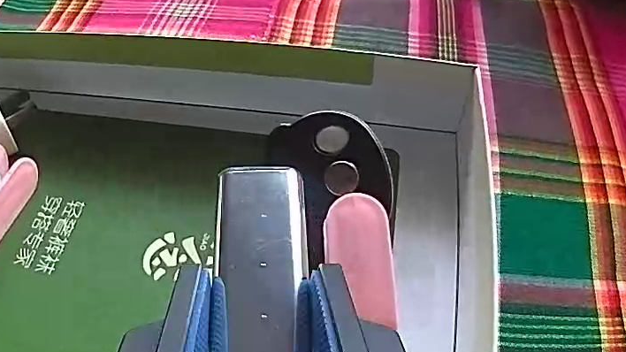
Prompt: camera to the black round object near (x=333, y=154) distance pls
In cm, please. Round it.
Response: 17 centimetres.

